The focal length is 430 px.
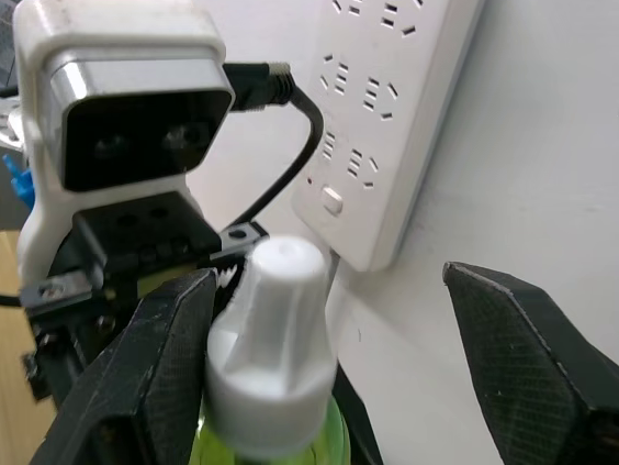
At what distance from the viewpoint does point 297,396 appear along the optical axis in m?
0.084

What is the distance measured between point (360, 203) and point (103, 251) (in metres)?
0.165

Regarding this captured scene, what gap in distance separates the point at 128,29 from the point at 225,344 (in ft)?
0.243

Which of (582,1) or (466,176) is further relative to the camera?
(466,176)

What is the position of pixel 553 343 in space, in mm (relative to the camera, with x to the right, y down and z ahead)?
(38, 17, 67)

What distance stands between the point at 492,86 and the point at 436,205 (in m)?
0.073

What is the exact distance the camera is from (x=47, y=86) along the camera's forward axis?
93mm

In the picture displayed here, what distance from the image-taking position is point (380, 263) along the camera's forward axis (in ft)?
0.893

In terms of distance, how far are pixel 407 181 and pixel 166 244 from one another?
0.498 ft

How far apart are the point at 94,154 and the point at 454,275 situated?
0.095 meters

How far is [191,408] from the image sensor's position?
75mm

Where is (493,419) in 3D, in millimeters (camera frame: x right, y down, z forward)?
(34, 35, 80)

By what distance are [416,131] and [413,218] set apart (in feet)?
0.224

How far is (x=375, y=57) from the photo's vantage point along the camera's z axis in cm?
22.1

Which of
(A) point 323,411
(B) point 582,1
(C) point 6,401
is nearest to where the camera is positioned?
(A) point 323,411

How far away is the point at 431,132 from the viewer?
227 mm

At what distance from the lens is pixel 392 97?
22.1 centimetres

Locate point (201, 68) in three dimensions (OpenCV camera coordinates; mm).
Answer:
(-27, -41, 106)

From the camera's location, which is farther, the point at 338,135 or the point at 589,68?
the point at 338,135

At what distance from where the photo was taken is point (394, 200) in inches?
9.66

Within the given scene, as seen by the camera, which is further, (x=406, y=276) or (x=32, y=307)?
(x=406, y=276)

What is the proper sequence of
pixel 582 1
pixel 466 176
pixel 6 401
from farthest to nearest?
pixel 6 401 → pixel 466 176 → pixel 582 1

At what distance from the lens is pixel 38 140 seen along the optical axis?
0.361ft
